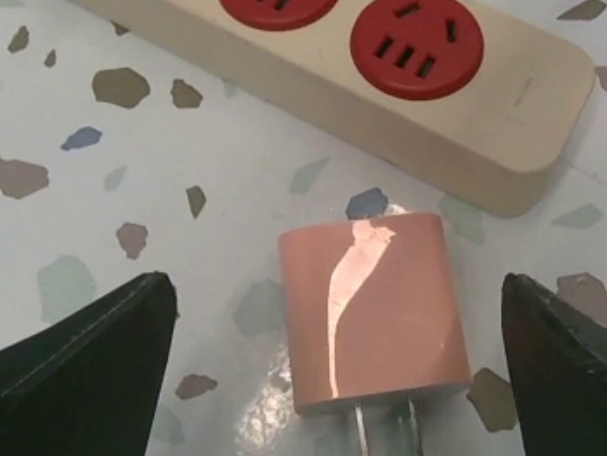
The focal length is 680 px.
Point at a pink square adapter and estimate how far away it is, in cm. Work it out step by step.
Pixel: (372, 309)
Edges: (291, 355), (462, 331)
Apparent size = sqrt((462 - 291)^2 + (355 - 331)^2) = 173 px
Actual size: about 4.0 cm
Depth = focal length * actual size / apparent size = 680 * 4.0 / 173 = 15.7 cm
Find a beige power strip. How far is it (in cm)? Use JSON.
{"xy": [488, 141], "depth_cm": 17.6}
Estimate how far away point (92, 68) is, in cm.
21.6
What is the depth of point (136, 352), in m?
0.123
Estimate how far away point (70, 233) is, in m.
0.191
